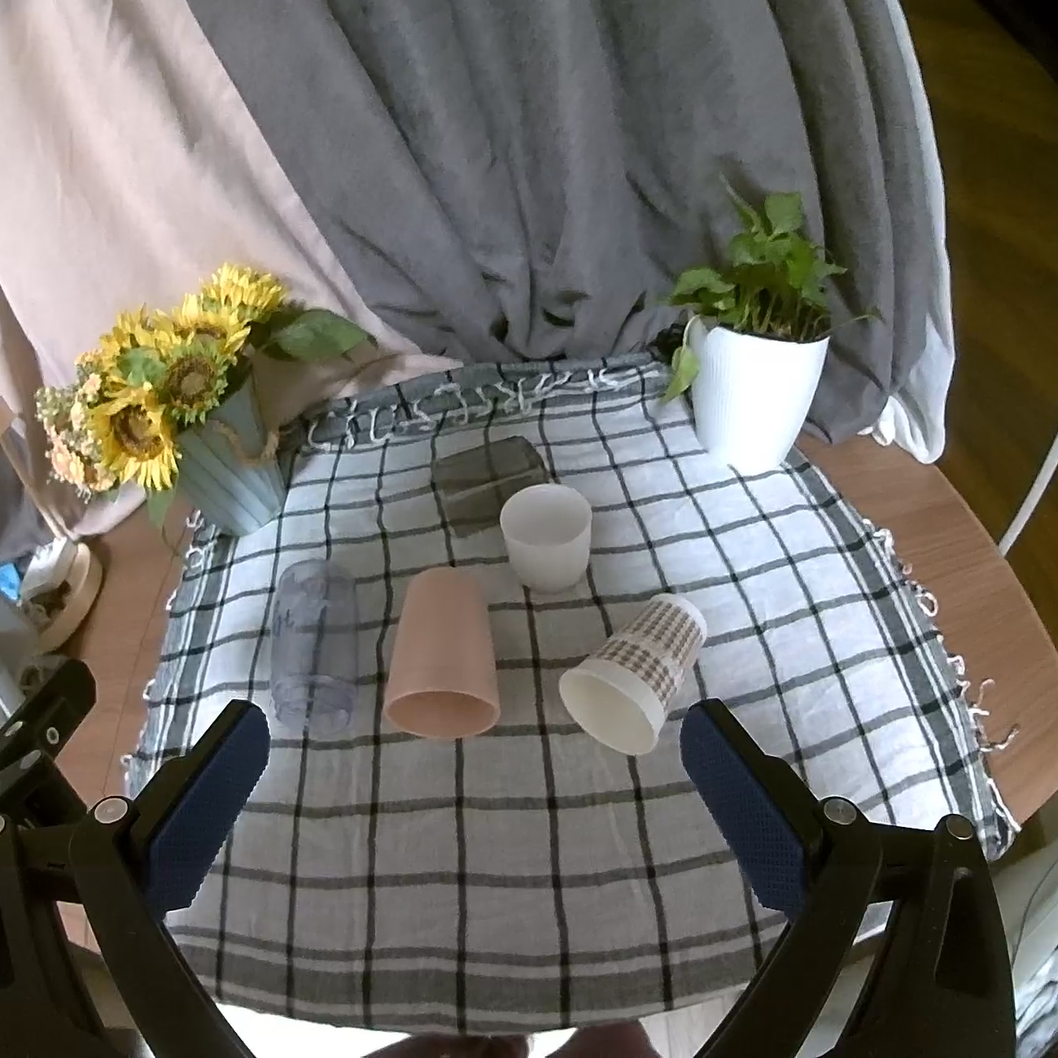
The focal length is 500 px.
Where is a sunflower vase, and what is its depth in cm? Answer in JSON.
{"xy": [220, 456], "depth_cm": 43.8}
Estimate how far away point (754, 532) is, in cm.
39.6
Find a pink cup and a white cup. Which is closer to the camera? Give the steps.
Pink cup: at (442, 660), depth ~ 30.2 cm
White cup: at (544, 535), depth ~ 35.9 cm
Depths: 30.2 < 35.9
Answer: pink cup
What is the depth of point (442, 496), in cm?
49.8
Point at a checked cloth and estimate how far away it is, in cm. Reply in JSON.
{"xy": [466, 855], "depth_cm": 27.7}
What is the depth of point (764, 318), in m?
0.366
